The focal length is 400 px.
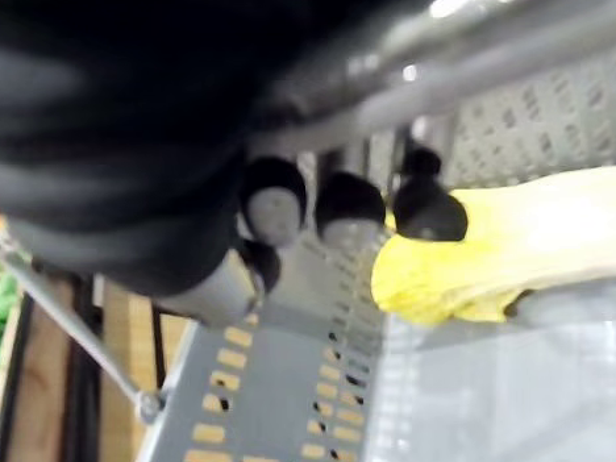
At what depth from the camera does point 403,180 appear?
11.8 centimetres

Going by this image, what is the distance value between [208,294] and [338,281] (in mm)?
210

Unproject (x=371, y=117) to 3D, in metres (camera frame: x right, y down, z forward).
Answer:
(0.011, -0.020, 0.072)

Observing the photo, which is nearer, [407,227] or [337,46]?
[337,46]

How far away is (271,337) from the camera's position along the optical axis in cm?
23.8

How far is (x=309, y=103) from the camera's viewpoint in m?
0.070

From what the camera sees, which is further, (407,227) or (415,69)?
(407,227)

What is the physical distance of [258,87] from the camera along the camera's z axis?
0.210ft

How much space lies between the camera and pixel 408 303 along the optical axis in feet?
0.857

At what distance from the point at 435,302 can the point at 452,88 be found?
0.210 metres

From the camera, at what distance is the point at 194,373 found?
7.59 inches

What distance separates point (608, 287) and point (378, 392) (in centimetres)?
15.8

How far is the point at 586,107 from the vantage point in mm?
205

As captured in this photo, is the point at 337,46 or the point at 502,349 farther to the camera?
the point at 502,349

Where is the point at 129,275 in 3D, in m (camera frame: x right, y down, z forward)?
(-0.032, 0.008, 0.069)

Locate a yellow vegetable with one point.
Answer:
(523, 241)

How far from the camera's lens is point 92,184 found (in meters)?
0.054

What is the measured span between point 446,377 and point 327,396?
0.082 meters
